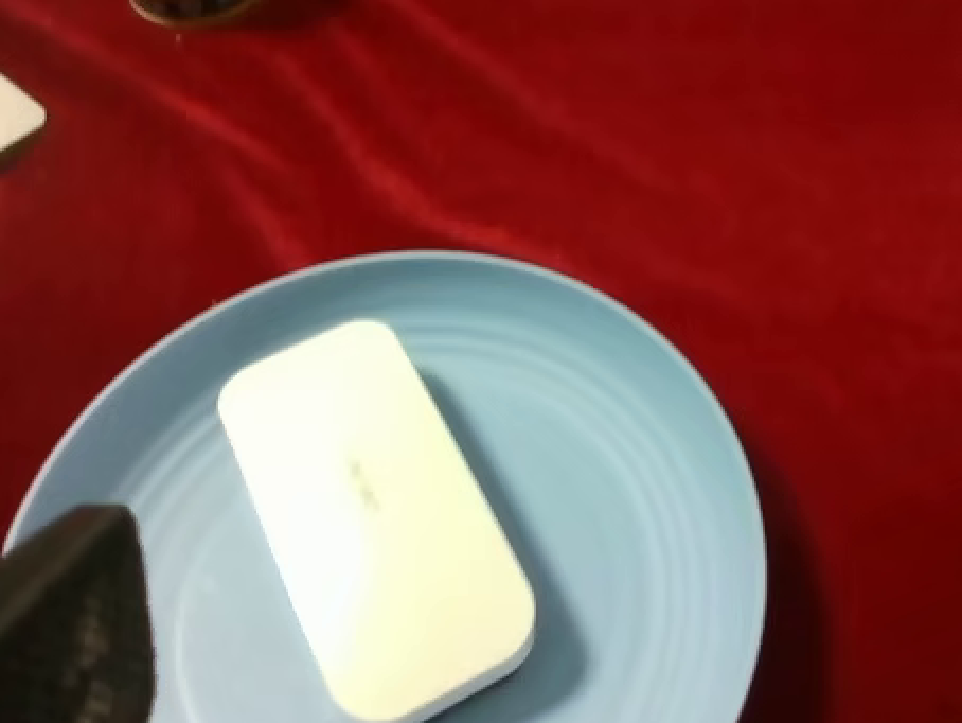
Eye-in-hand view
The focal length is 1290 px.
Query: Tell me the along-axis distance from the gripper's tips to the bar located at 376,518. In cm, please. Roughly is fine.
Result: 23 centimeters
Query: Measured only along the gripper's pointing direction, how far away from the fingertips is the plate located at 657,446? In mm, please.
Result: 253 millimeters
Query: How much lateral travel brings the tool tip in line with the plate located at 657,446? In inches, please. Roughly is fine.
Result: right 1 inch
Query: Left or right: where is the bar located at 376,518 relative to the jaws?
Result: left
